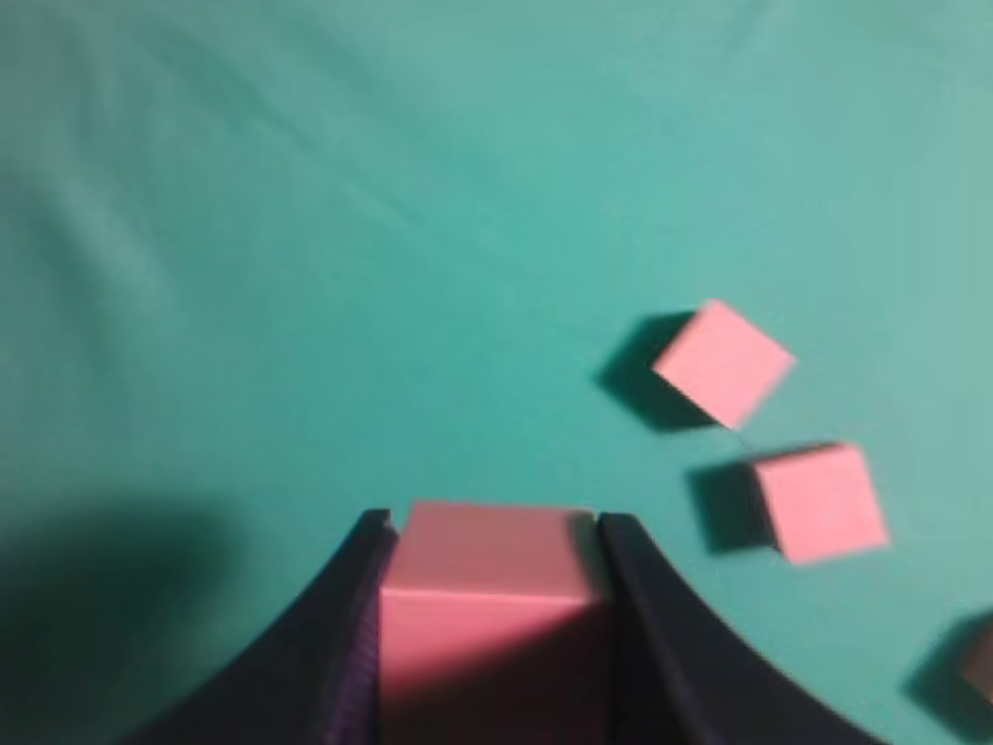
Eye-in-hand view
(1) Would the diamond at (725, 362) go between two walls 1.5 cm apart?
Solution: Nope
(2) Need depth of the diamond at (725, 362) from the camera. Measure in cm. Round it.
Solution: 24
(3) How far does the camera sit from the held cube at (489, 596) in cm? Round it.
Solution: 9
